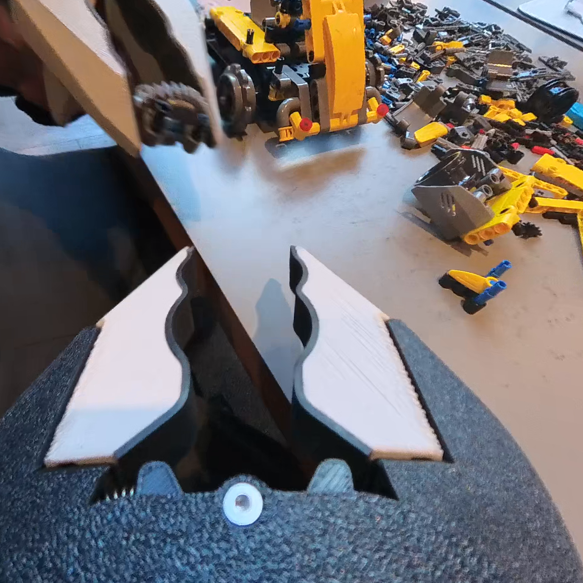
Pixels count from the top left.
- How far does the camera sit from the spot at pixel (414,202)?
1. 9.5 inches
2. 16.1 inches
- 1. 9.5 inches
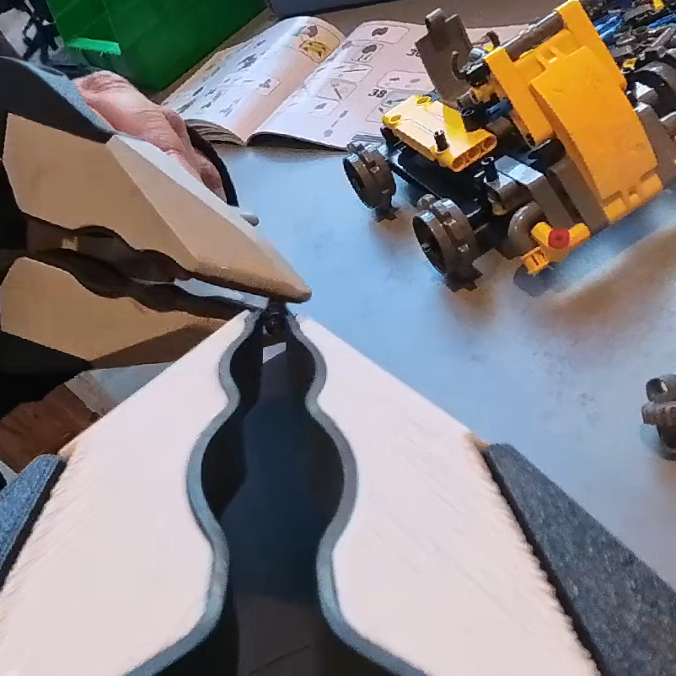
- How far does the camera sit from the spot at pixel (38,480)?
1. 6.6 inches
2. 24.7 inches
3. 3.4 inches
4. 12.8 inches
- 3. 3.4 inches
